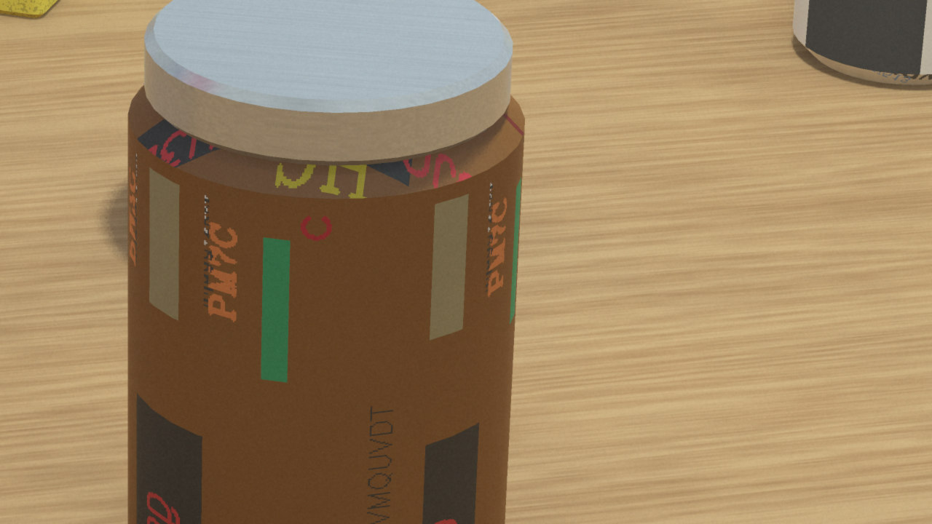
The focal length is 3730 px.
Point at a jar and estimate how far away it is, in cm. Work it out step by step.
Pixel: (322, 263)
Opposite edges: (128, 262), (517, 262)
Apparent size = 517 − 128 = 389 px
True size ≈ 8.5 cm
Depth = focal length × true size / apparent size = 3730 × 8.5 / 389 = 81.5 cm
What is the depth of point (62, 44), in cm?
115.7
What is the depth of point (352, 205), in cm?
77.6
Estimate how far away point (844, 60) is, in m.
1.151
